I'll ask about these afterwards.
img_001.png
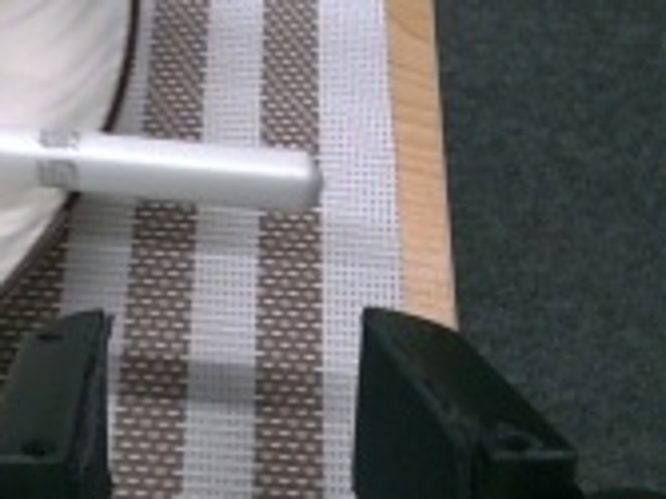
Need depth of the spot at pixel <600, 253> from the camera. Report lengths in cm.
approximately 98.3 cm
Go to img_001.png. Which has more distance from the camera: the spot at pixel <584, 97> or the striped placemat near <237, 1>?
the spot at pixel <584, 97>
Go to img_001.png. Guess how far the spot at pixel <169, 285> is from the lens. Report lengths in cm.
approximately 15.0 cm
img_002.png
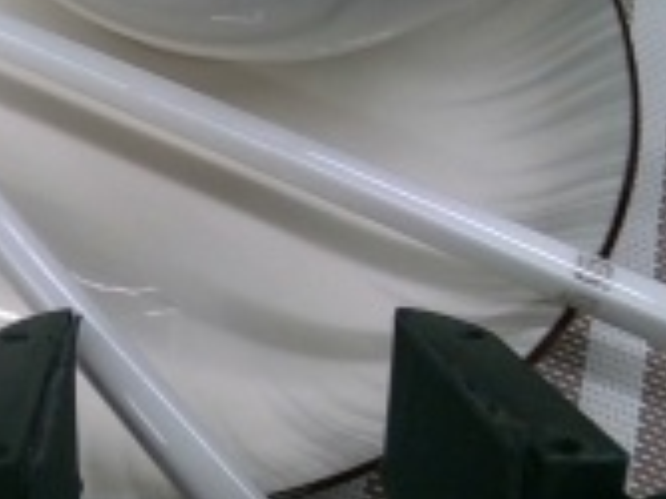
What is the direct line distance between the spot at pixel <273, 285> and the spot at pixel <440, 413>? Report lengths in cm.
approximately 6.8 cm
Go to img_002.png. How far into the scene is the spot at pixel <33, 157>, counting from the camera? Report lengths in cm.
approximately 15.0 cm
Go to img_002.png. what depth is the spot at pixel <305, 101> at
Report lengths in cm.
approximately 17.4 cm
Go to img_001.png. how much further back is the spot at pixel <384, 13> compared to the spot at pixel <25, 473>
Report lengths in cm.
approximately 12.9 cm
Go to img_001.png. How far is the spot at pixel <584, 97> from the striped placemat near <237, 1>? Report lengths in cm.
approximately 95.7 cm
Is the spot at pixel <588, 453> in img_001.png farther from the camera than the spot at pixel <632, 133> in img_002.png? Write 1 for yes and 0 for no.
1
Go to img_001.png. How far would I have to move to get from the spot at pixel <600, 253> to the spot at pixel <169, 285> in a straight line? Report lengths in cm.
approximately 88.5 cm
